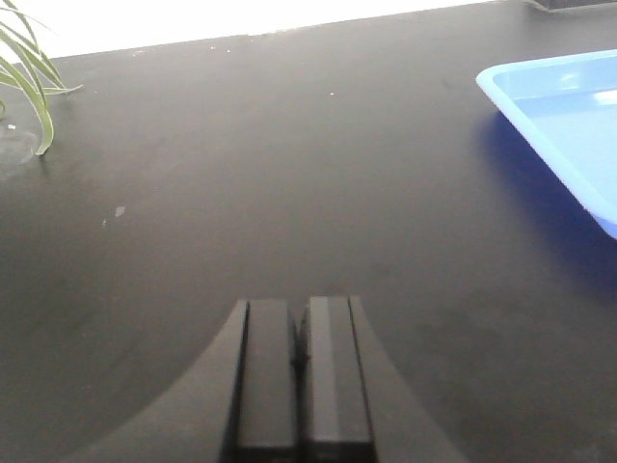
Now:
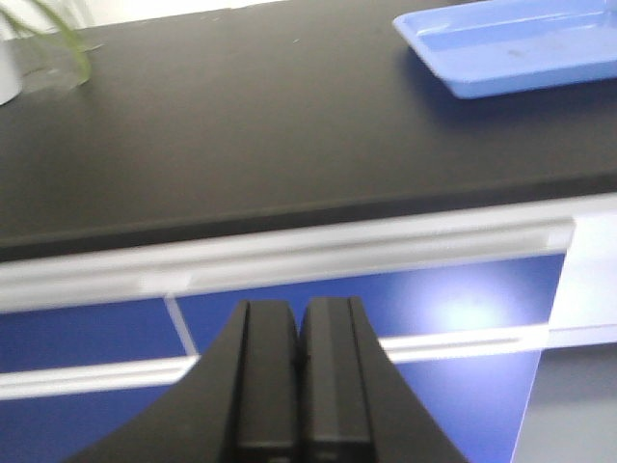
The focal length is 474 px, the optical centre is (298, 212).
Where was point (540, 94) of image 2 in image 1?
out of view
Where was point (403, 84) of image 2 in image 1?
[506, 193]
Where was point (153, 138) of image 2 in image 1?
[117, 279]
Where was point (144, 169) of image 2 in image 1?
[90, 358]
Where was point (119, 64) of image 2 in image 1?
[96, 119]
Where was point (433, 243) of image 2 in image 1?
out of view
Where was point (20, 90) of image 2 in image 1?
out of view
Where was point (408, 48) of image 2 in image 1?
[497, 115]
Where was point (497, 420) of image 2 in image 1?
out of view
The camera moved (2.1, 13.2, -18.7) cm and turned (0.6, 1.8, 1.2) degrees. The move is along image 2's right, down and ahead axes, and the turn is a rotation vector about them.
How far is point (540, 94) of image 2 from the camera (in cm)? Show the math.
Match in image 1: out of view, so can't triangulate
Depth by eye: about 47.7 cm
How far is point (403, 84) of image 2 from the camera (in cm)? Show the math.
Match in image 1: (506, 193)
Lens distortion: small
Corrected for the turn = (506, 193) rotated by (-0.6, -1.8, -1.2) degrees = (488, 194)
Disparity in y = 194 - 84 = 110 px
Pixels from centre = 194 - 212 = -18 px
Depth = (focal length * move down - pixels from centre * move ahead) / disparity = (474 * 13.2 - (-18) * (-18.7)) / 110 = (6256.8 - 336.6) / 110 = 5920.2 / 110 = 53.8 cm
